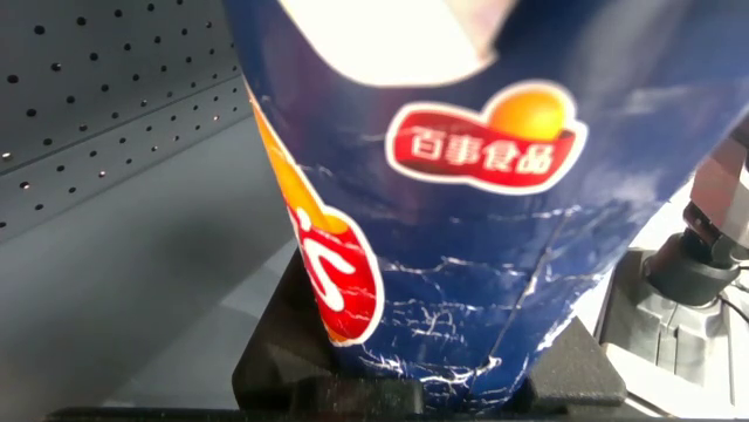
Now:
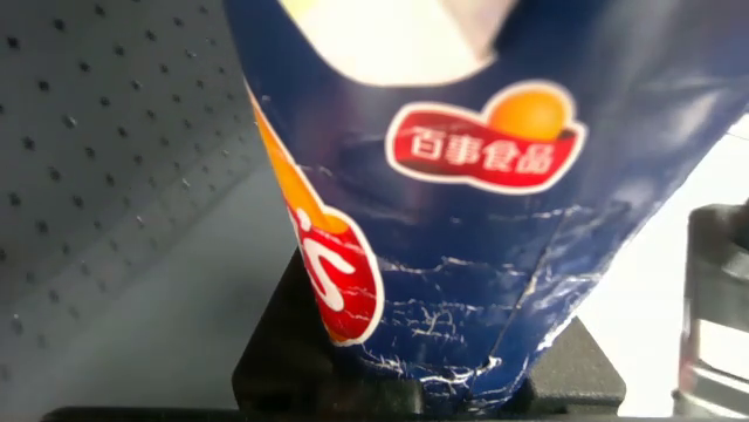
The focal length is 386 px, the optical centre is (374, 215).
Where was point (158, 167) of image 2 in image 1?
[151, 93]
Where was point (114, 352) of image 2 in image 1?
[70, 252]
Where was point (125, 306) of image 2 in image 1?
[89, 215]
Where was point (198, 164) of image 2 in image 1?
[188, 103]
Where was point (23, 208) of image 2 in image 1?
[18, 91]
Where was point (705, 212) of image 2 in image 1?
[632, 254]
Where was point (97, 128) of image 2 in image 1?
[104, 38]
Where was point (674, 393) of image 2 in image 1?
hidden
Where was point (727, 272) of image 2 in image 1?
[638, 306]
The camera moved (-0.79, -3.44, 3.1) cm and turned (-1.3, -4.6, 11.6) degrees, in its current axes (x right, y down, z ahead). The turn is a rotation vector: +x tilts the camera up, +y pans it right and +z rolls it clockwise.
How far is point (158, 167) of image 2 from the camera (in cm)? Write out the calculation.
Match in image 1: (151, 93)
Lens distortion: small
Without the rotation = (151, 93) rotated by (1.3, 4.6, -11.6) degrees = (170, 132)
Disparity in y = 132 - 167 = -35 px
Pixels from centre = 132 - 215 = -83 px
Depth = (focal length * move down - pixels from centre * move ahead) / disparity = (386 * (-3.44) - (-83) * 3.1) / (-35) = (-1327.84 - (-257.3)) / (-35) = -1070.54 / (-35) = 30.6 cm
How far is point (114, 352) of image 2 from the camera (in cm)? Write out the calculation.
Match in image 1: (70, 252)
Lens distortion: small
Without the rotation = (70, 252) rotated by (1.3, 4.6, -11.6) degrees = (130, 295)
Disparity in y = 295 - 352 = -57 px
Pixels from centre = 295 - 215 = 80 px
Depth = (focal length * move down - pixels from centre * move ahead) / disparity = (386 * (-3.44) - 80 * 3.1) / (-57) = (-1327.84 - 248) / (-57) = -1575.84 / (-57) = 27.6 cm
